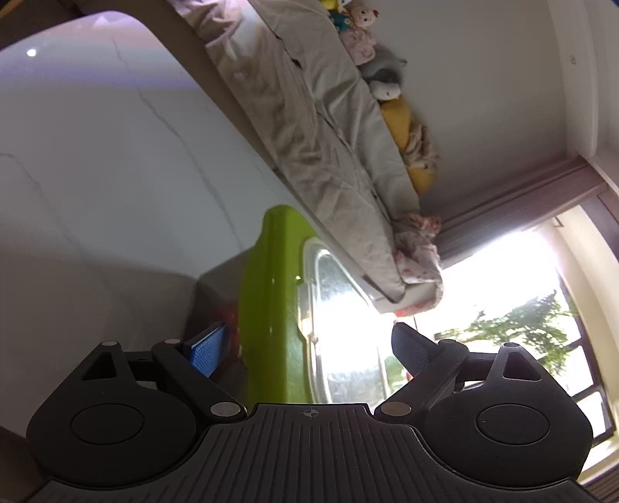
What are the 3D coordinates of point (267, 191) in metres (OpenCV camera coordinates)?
(-0.084, -0.126, 0.574)

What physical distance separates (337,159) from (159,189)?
0.97 metres

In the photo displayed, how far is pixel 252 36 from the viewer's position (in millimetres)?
747

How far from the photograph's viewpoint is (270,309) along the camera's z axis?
6.71 inches

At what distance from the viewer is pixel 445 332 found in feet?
9.31

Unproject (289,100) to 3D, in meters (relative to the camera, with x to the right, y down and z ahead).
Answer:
(-0.070, -0.530, 0.895)

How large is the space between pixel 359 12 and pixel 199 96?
1.30 meters

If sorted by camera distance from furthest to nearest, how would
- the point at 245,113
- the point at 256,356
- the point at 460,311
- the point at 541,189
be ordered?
the point at 460,311 > the point at 541,189 > the point at 245,113 > the point at 256,356

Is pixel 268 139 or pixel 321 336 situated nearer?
pixel 321 336

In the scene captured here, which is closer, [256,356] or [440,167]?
[256,356]

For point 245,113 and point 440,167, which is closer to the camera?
point 245,113

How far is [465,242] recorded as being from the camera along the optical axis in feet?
6.16

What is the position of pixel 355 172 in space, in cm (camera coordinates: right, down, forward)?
(22.9, -40.6, 138.9)

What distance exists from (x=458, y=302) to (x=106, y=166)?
3247 millimetres

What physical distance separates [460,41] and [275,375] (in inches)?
78.17

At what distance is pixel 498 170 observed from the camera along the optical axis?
6.305 feet

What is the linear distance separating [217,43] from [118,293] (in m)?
0.81

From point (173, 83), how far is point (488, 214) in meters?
2.15

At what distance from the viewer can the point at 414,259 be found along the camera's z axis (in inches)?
64.39

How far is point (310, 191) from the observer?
1.13 m

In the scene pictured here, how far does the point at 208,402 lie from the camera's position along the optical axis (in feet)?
0.21

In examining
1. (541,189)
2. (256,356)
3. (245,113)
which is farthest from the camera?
(541,189)

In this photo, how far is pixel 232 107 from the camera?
0.84 metres
